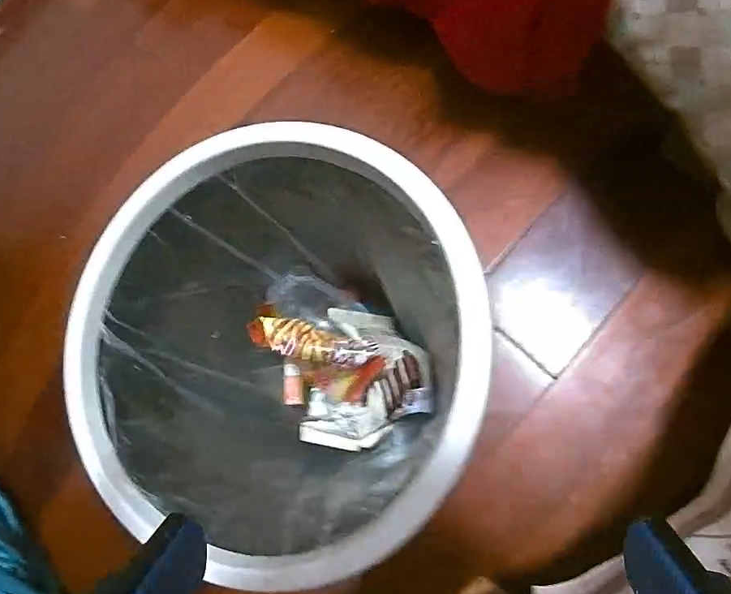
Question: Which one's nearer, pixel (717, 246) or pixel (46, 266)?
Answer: pixel (717, 246)

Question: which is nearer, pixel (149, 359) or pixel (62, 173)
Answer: pixel (149, 359)

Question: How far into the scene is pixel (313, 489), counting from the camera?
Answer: ~0.356 m

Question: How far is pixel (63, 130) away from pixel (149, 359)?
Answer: ~0.632 m

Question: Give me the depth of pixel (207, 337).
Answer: ~0.388 m

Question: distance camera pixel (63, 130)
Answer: ~0.713 m

